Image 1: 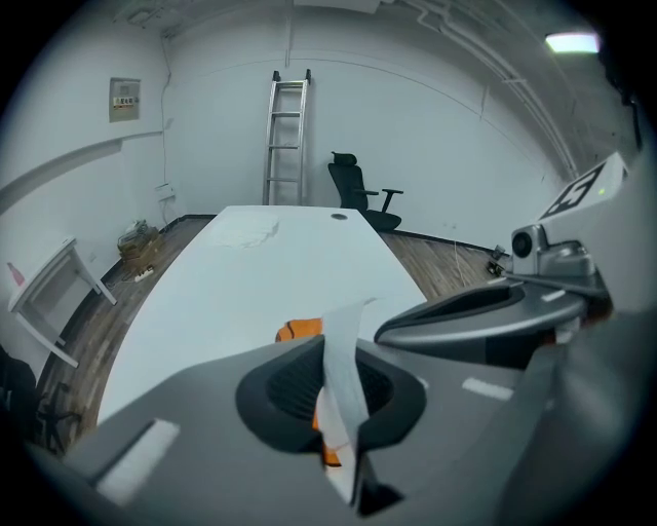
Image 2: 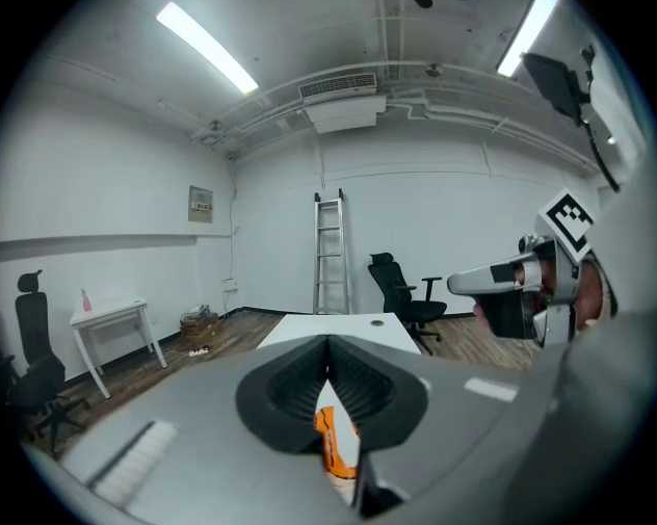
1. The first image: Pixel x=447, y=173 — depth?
1.50 meters
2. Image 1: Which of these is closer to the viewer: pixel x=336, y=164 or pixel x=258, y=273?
pixel x=258, y=273
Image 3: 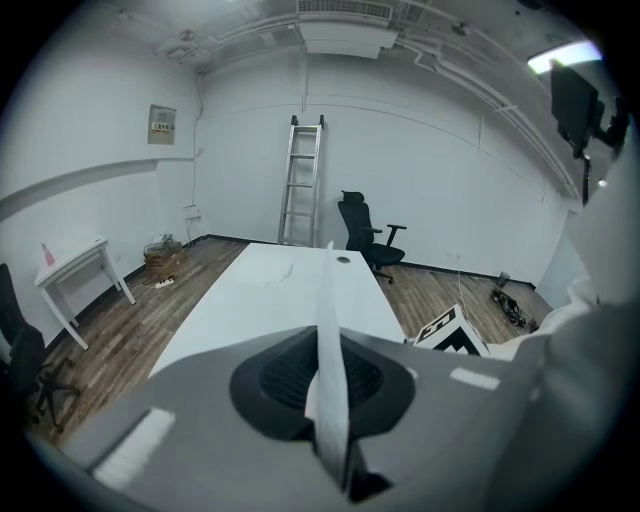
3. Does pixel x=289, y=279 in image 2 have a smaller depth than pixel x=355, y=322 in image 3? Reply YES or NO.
NO
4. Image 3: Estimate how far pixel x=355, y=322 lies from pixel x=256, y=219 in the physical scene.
2.01 meters
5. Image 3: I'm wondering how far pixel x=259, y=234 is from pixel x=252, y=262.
1.67 meters
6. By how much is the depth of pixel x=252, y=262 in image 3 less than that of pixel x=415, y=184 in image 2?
1.11 meters
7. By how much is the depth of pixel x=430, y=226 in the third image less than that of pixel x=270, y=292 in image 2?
0.55 meters
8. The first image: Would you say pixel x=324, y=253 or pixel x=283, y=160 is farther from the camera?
pixel x=283, y=160
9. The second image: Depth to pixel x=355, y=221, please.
1.92 meters
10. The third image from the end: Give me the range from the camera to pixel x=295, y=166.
1.55 meters
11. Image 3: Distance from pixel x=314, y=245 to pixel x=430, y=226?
1.64 meters
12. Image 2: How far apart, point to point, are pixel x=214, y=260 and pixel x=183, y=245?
0.54 meters
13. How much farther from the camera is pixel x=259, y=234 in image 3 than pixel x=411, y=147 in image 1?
0.74 meters
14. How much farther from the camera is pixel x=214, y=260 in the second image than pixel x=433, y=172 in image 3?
0.60 meters
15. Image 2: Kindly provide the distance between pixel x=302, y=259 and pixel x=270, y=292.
0.76 meters
